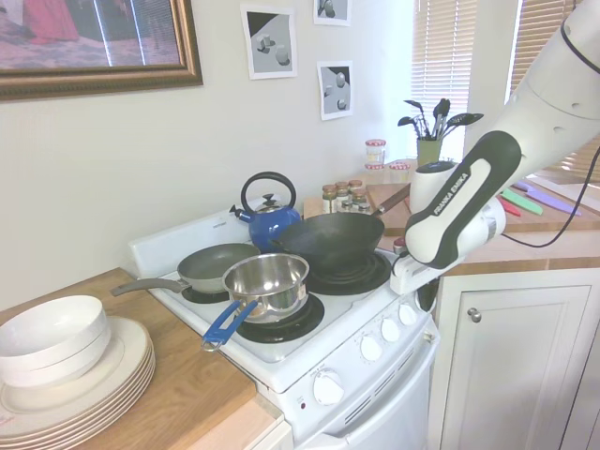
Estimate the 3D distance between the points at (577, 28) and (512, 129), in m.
0.115
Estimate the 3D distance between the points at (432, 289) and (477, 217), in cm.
26.6
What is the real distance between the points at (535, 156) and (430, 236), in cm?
18.1
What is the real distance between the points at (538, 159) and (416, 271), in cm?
34.7
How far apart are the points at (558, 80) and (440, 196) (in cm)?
19.9
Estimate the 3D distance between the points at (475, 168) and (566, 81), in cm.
13.3
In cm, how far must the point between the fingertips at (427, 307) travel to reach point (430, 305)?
1.5
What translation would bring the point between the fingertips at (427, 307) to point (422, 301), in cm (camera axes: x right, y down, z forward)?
-1.5, -1.5, -1.2
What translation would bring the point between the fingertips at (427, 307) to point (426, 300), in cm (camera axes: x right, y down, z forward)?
-1.2, -2.1, -3.0
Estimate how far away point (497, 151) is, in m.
0.460
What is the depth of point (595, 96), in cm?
39.0
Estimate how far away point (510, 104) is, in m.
0.467
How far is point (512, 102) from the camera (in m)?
0.464
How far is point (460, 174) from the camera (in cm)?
50.8
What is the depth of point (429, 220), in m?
0.571
